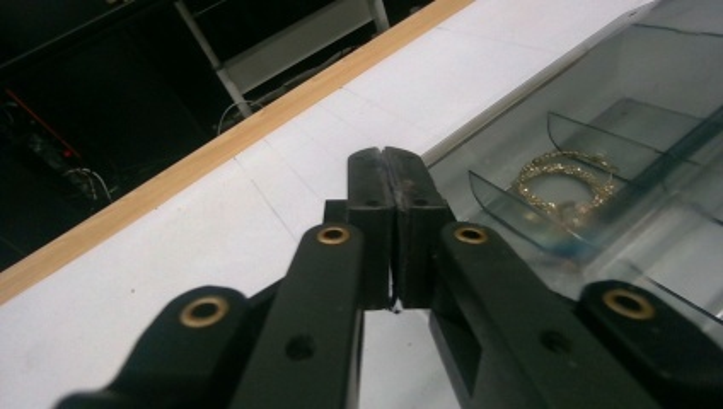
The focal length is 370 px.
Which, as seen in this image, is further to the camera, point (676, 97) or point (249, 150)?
point (249, 150)

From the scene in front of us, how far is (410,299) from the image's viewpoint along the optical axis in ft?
0.308

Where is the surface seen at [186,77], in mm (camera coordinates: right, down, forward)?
(-666, -485, 1396)

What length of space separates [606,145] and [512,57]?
0.128 metres

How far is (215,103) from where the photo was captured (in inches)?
59.39

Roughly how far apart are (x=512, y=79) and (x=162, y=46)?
54.98 inches

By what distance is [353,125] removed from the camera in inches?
12.01

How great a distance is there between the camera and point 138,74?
132.2cm

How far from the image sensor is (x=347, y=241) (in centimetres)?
7.9

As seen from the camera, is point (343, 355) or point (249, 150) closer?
point (343, 355)

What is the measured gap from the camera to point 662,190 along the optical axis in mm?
171

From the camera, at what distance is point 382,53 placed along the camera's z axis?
1.394 ft

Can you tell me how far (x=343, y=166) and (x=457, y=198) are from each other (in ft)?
0.344

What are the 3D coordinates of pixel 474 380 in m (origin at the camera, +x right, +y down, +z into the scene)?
(0.021, 0.033, 0.069)

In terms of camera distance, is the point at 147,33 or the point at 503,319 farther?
the point at 147,33

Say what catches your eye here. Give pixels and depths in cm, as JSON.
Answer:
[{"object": "box wall", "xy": [597, 84], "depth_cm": 21.0}, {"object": "gold coil", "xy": [568, 183], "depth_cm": 19.5}]

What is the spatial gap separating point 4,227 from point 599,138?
4.487ft

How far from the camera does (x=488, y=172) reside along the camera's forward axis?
0.200 m
